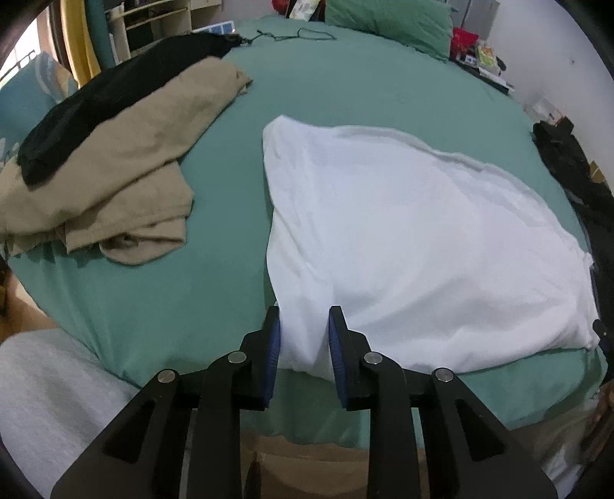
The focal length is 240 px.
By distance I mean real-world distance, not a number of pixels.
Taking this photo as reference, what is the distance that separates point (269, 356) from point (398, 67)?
0.694 m

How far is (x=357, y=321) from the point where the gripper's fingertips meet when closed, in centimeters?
3.5

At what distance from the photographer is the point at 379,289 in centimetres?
15.0

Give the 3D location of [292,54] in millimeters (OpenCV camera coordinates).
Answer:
(-30, -456, 407)

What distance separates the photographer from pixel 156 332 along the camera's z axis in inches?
5.56

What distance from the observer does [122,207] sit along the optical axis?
0.148 m

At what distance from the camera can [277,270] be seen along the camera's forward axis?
0.144 m

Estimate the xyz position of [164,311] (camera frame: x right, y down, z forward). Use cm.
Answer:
(-10.4, 4.5, 14.9)

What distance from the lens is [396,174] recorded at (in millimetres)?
214

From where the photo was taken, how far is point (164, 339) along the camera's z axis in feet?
0.461

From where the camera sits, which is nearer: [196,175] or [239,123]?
[196,175]

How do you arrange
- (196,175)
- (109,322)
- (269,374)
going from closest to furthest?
(269,374) → (109,322) → (196,175)

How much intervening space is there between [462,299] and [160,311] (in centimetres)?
22.3

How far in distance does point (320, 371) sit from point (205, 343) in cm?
8.1

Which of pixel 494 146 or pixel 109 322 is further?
pixel 494 146

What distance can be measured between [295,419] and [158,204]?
193 millimetres

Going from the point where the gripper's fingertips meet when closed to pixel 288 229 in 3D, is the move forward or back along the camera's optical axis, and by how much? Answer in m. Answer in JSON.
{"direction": "forward", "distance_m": 0.030}

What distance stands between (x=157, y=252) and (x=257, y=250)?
8.4 centimetres

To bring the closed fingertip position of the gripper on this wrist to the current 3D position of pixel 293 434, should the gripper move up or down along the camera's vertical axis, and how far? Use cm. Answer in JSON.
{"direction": "down", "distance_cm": 8.8}

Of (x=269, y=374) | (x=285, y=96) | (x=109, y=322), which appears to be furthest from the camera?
(x=285, y=96)

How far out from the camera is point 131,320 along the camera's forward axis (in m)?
0.140

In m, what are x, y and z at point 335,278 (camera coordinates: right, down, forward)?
(0.020, 0.017, 0.150)

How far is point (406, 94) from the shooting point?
0.360m

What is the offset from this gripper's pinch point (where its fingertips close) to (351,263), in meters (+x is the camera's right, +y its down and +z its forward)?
(0.032, -0.027, 0.028)

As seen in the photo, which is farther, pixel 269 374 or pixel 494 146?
pixel 494 146

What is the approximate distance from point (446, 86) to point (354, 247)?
25.53 inches

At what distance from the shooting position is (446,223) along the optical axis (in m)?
0.182
